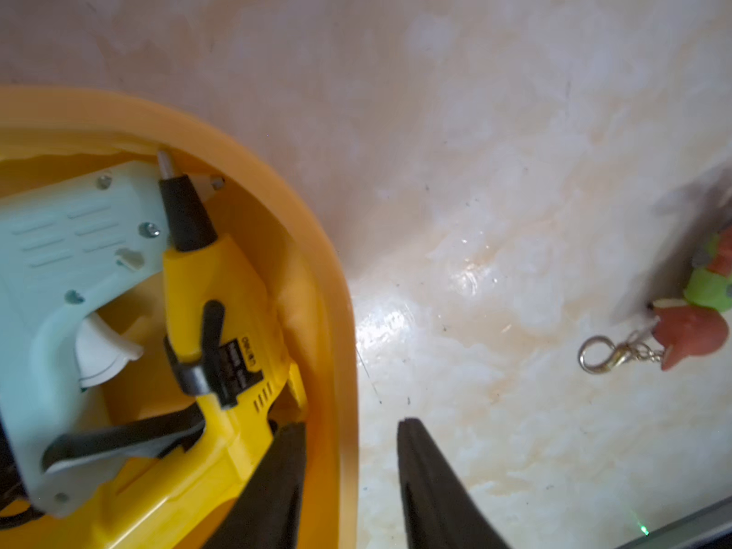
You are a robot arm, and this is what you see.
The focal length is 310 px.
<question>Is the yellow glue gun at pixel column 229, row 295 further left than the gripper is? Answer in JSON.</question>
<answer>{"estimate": true}</answer>
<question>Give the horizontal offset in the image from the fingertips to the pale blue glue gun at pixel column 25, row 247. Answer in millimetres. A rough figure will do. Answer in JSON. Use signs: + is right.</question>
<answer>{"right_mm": -97}</answer>
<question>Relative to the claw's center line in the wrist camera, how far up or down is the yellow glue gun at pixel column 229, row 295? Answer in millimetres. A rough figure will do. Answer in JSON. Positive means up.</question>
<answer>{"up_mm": 34}</answer>
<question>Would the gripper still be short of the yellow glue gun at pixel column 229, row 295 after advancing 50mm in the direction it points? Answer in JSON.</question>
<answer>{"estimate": false}</answer>
